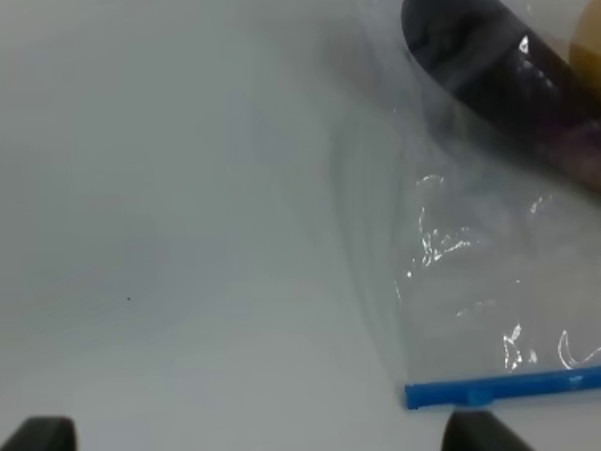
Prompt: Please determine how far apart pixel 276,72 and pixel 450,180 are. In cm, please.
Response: 9.0 centimeters

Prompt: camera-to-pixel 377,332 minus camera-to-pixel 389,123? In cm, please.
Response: -5.8 centimeters

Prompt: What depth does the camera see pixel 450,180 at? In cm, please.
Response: 39.8 centimeters

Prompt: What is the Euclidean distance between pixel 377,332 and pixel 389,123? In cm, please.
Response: 10.1 centimeters

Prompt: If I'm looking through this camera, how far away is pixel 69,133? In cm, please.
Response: 39.4 centimeters

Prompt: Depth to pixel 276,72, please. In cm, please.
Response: 42.4 centimeters

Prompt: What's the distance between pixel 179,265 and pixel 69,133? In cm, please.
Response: 7.9 centimeters

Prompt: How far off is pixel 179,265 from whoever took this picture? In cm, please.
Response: 36.3 centimeters

